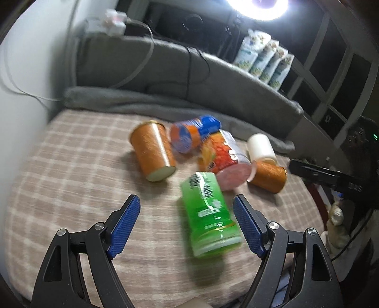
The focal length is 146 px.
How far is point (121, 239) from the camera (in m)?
0.074
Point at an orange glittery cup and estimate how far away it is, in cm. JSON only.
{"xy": [153, 151], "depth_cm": 21.3}
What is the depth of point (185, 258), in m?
0.165
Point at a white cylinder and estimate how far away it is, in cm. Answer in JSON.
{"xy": [261, 145], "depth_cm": 34.8}
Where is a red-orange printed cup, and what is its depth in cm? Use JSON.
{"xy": [225, 159], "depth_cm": 23.1}
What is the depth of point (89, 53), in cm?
23.9
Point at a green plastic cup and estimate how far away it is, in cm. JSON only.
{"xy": [209, 213], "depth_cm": 16.7}
